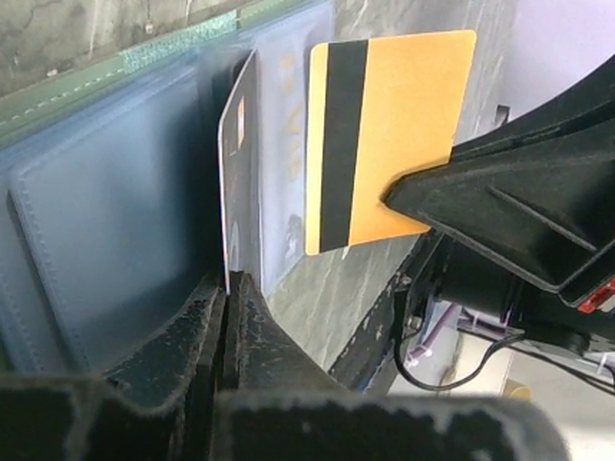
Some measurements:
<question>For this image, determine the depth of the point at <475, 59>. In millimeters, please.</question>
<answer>approx. 460mm</answer>
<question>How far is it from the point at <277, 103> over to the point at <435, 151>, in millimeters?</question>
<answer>approx. 67mm</answer>
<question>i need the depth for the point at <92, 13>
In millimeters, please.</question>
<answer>approx. 108mm</answer>
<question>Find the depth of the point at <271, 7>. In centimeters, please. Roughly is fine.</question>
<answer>approx. 17cm</answer>
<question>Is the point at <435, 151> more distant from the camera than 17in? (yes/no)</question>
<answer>no</answer>
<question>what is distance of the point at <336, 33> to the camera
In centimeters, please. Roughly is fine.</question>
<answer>approx. 21cm</answer>
